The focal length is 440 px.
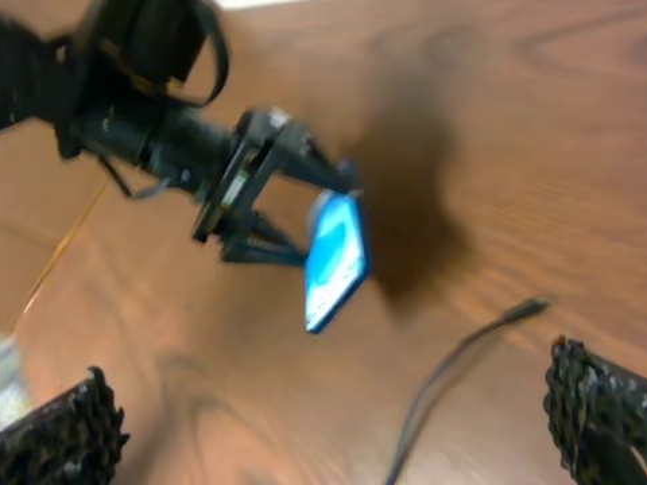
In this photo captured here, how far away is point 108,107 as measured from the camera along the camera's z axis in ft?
0.90

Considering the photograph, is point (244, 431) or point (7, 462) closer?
point (7, 462)

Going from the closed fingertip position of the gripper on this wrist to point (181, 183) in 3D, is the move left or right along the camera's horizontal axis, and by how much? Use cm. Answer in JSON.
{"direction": "left", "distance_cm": 9.7}

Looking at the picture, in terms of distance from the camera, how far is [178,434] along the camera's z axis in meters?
0.45

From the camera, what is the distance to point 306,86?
0.58m

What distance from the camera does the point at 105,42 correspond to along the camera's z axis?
0.857ft

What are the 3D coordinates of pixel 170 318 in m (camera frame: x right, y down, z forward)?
(-0.194, 0.097, 0.551)

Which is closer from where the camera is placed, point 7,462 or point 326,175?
point 7,462

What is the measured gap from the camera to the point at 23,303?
2.838 feet

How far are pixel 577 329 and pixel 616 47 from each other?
0.742 feet

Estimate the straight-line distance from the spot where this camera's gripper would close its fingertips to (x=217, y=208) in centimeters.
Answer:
23.5

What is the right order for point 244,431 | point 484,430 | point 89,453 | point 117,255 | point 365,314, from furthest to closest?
point 117,255 → point 244,431 → point 365,314 → point 484,430 → point 89,453

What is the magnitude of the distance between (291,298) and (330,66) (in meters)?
0.32

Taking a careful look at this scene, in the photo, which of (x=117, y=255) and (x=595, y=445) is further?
(x=117, y=255)

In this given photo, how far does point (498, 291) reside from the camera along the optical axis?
0.32m

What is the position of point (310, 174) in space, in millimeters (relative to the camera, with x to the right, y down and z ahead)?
(-9, -47, 304)

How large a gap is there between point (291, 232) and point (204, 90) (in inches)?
17.19

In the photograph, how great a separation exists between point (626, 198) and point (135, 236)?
656 mm

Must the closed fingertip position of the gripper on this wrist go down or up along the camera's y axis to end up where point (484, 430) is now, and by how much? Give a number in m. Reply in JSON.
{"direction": "down", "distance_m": 0.088}

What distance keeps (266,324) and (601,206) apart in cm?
30.8

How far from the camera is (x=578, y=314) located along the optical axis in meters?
0.28

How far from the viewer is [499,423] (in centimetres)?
28.2

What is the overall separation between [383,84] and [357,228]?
9.92 inches

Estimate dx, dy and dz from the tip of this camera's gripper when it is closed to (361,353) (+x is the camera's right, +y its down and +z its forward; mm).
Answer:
(34, 58, 270)

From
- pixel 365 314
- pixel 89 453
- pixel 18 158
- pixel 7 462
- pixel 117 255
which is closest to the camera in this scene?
pixel 7 462

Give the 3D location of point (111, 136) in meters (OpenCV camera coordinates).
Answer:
(-0.138, -0.069, 0.281)

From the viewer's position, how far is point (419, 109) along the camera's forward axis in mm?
438
